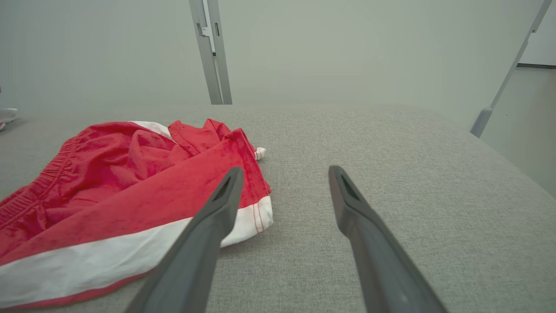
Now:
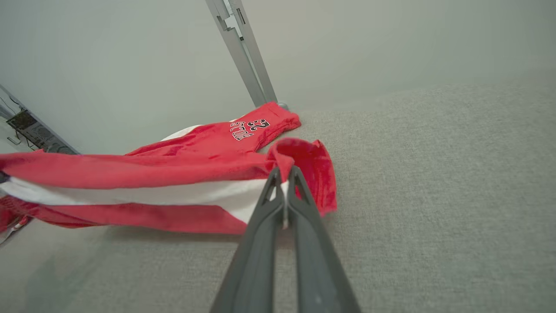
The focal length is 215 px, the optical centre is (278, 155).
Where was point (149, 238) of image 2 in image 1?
hidden
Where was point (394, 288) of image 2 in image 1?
[302, 168]
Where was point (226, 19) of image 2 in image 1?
[204, 28]
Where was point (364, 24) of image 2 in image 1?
[305, 61]
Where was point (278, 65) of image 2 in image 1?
[238, 74]
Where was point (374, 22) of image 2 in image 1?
[312, 62]
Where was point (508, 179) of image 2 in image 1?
[363, 136]
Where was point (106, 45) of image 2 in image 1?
[78, 15]
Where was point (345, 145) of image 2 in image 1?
[284, 118]
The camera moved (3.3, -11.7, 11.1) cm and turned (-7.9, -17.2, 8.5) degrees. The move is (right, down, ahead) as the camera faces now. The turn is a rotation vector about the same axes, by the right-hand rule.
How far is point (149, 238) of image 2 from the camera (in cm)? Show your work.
Same point in image 1: hidden, so can't triangulate
Depth by eye ≈ 23.7 cm
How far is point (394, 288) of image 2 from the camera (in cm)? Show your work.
Same point in image 1: (302, 168)
Lens distortion: small
Without the rotation = (302, 168) rotated by (7.9, 17.2, -8.5) degrees = (371, 129)
Shift in y = 129 − 288 = -159 px
Pixels from centre = 129 − 155 = -26 px
Depth = (focal length × move down − pixels from centre × move ahead) / shift = (215 × (-11.7) − (-26) × 11.1) / (-159) = (-2515.5 − (-288.6)) / (-159) = -2226.9 / (-159) = 14.0 cm
